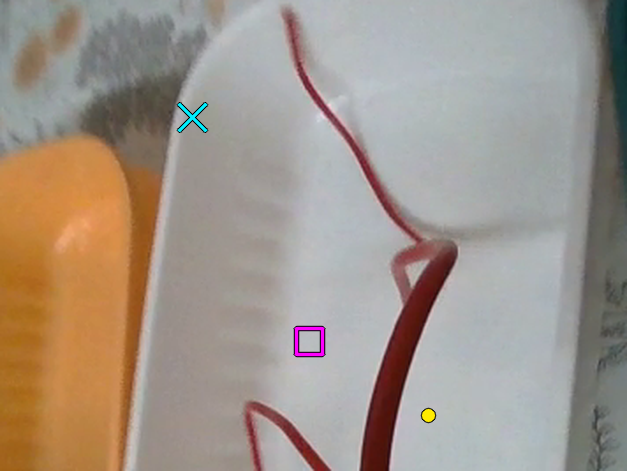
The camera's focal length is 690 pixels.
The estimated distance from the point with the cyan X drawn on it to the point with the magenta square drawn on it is 0.102 m.
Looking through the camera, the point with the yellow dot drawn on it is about 0.252 m away.
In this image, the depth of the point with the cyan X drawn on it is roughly 0.272 m.
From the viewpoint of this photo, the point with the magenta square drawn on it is 0.291 m away.
